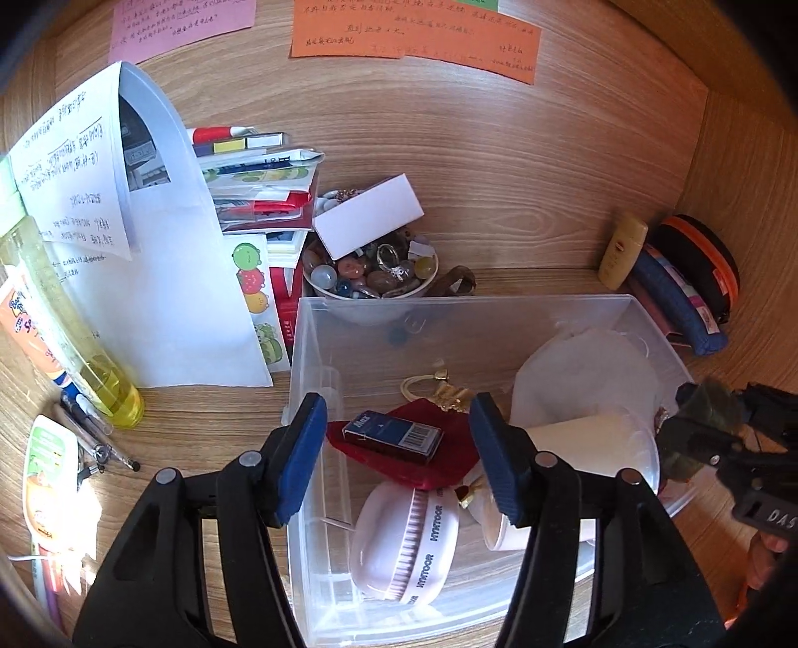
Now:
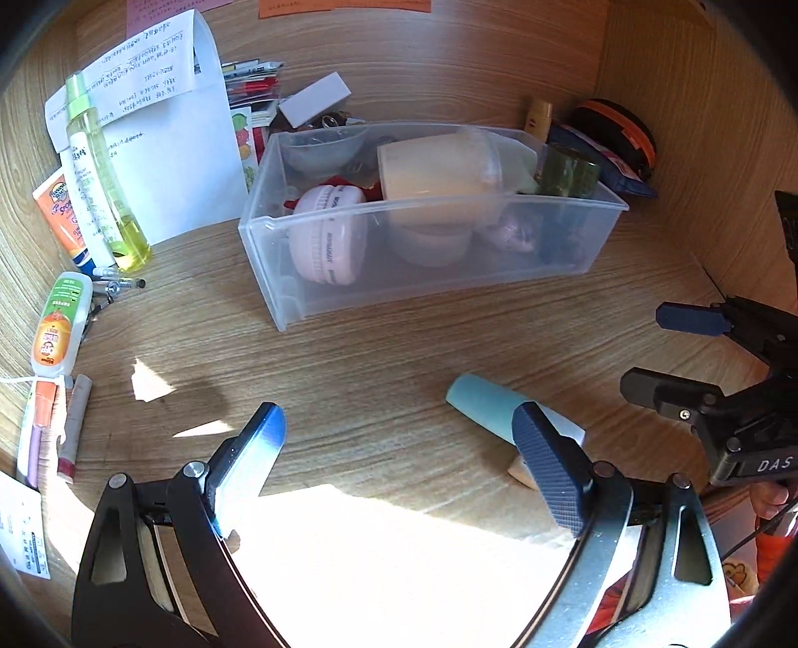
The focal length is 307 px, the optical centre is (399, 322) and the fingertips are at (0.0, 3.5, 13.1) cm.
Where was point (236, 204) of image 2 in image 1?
[250, 372]
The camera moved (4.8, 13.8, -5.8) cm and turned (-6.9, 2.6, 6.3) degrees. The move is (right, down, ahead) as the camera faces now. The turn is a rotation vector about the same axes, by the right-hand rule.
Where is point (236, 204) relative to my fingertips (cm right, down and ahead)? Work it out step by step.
Same point in image 1: (250, 372)
Lens distortion: too large to triangulate
Depth by eye ≈ 25.4 cm
Right of the camera ≈ -16.0 cm
Down from the camera ≈ -11.6 cm
Offset = (right, down, depth) - fingertips = (-16.0, -11.6, 25.4) - (0.0, 3.5, 13.1) = (-16.0, -15.1, 12.3) cm
Is that point where the fingertips would close? no
